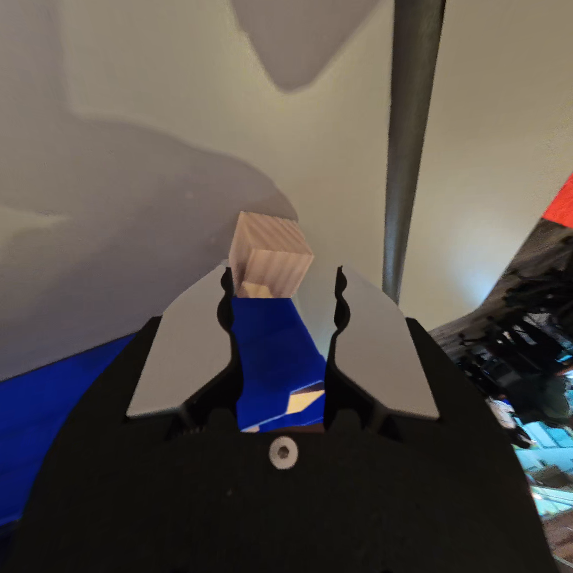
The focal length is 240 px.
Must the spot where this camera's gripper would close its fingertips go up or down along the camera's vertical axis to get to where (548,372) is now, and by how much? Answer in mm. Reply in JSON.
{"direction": "down", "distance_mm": 857}

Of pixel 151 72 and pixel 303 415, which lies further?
pixel 303 415

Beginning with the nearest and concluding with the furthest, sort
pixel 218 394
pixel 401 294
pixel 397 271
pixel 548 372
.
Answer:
pixel 218 394, pixel 397 271, pixel 401 294, pixel 548 372

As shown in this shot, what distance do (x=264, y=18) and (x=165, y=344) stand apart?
12.6 cm

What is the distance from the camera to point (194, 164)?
122 millimetres

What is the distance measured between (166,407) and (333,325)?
25.6cm

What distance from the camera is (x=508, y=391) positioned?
262.9cm

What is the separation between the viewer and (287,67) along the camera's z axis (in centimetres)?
10.4

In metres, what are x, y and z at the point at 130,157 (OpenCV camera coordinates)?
(-0.072, -0.060, 0.112)

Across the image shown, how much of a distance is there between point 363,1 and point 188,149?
0.094 meters

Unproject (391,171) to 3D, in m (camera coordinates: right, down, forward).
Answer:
(0.069, -0.076, 0.159)

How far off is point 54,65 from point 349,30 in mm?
114

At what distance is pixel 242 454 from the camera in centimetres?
4.9

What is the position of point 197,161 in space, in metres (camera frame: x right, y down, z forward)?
(-0.045, -0.063, 0.121)

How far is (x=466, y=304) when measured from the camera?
1.245 feet

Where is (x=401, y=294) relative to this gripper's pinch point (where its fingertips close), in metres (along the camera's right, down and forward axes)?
(0.140, 0.019, 0.147)

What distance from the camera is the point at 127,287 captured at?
0.165 meters

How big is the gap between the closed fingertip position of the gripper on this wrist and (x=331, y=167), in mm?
68

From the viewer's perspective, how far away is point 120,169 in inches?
4.48

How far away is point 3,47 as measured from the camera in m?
0.079

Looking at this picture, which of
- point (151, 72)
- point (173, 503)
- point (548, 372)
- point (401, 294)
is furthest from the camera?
point (548, 372)

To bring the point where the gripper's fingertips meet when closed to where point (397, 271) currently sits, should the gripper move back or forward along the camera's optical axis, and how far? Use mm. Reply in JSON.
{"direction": "forward", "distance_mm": 108}

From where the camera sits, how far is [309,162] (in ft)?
0.455

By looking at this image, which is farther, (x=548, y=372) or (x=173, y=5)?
(x=548, y=372)

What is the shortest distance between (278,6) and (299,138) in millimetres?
47

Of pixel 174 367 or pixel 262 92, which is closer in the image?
pixel 174 367

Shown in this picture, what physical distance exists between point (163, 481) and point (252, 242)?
0.102 meters
